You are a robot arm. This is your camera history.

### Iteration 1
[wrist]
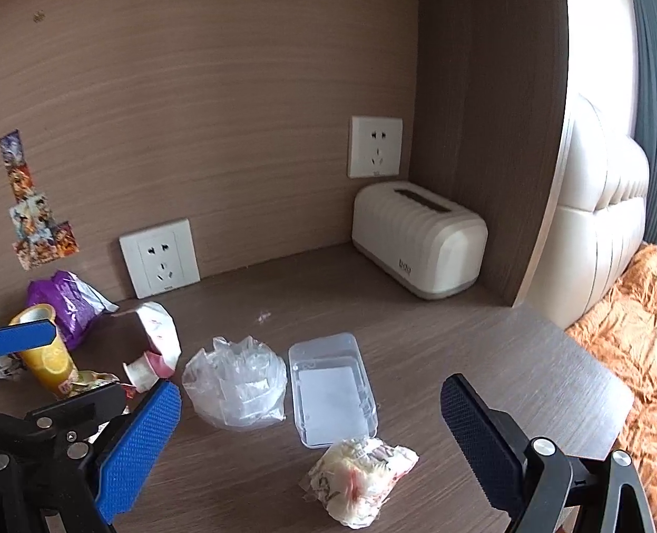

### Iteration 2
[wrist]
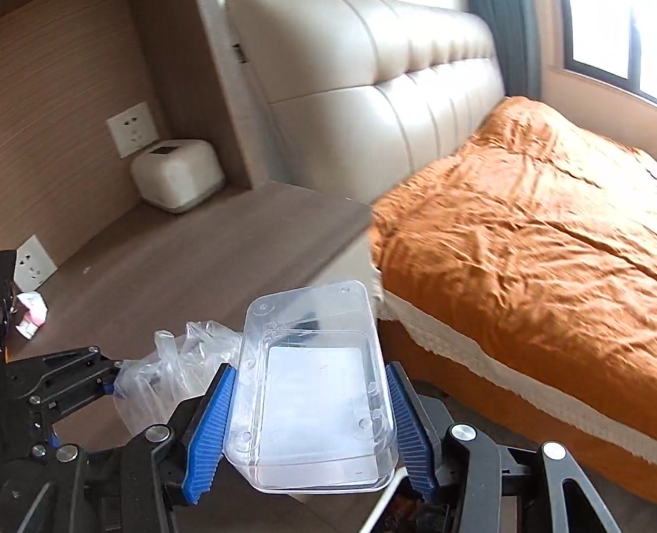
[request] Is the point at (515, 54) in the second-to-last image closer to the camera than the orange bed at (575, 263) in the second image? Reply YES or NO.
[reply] YES.
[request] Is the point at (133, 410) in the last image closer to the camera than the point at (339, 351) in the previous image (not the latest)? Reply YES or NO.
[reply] YES.

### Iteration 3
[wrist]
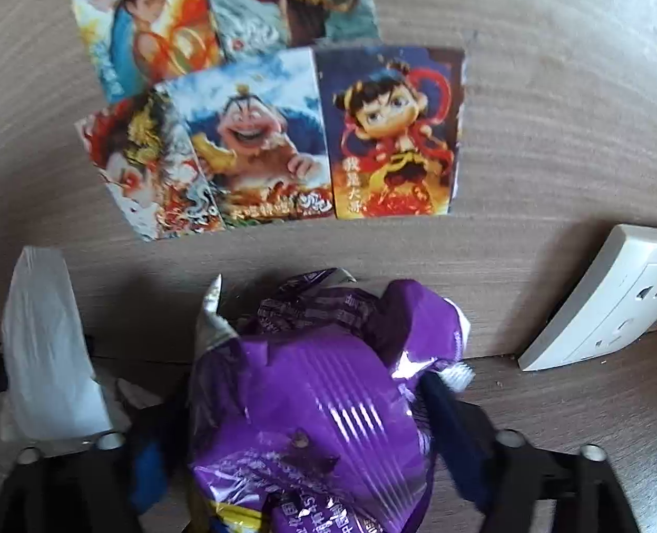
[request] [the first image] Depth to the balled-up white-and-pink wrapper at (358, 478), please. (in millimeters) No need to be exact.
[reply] 153mm.
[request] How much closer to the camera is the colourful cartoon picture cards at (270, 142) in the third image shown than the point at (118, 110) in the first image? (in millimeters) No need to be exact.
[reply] 193mm.
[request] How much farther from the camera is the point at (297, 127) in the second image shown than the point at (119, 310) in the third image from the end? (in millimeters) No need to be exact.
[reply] 301mm.
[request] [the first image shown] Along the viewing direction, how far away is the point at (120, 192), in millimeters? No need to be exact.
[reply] 293mm.
